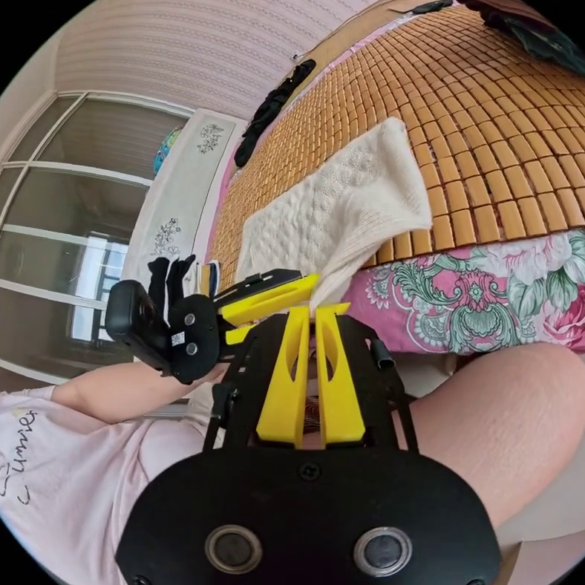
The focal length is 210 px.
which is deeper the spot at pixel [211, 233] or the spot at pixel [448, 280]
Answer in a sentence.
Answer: Comparing the spot at pixel [211, 233] with the spot at pixel [448, 280], the object at greater depth is the spot at pixel [211, 233].
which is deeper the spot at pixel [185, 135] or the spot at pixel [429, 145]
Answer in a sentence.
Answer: Comparing the spot at pixel [185, 135] with the spot at pixel [429, 145], the object at greater depth is the spot at pixel [185, 135].
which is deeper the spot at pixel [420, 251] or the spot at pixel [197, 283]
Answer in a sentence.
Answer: Comparing the spot at pixel [420, 251] with the spot at pixel [197, 283], the object at greater depth is the spot at pixel [197, 283].
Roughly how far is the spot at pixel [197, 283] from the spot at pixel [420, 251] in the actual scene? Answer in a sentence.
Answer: From the spot at pixel [197, 283] to the spot at pixel [420, 251] it is 30.9 in.
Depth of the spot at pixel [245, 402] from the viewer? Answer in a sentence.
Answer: Looking through the camera, the spot at pixel [245, 402] is about 2.6 in away.
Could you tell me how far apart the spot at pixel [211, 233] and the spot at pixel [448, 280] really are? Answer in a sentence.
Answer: distance from the spot at pixel [211, 233] to the spot at pixel [448, 280] is roughly 54.1 in
